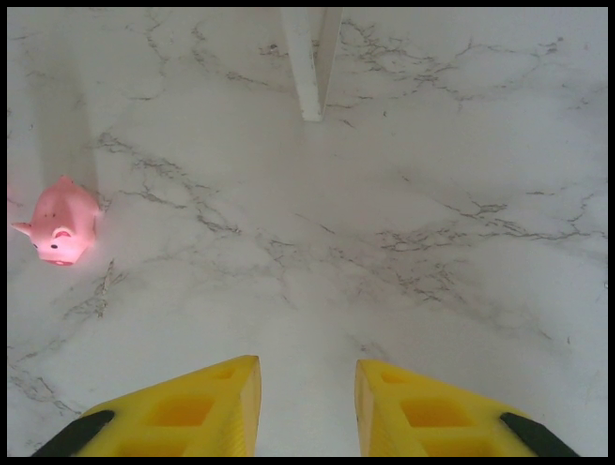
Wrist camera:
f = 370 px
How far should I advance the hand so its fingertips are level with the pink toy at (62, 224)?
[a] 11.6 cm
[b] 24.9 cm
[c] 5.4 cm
[a]
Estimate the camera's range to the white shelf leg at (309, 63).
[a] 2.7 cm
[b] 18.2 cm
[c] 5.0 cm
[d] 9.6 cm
[b]
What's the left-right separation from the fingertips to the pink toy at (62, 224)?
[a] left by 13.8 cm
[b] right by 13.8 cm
[a]
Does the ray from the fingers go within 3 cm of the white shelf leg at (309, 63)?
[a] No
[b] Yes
[a]
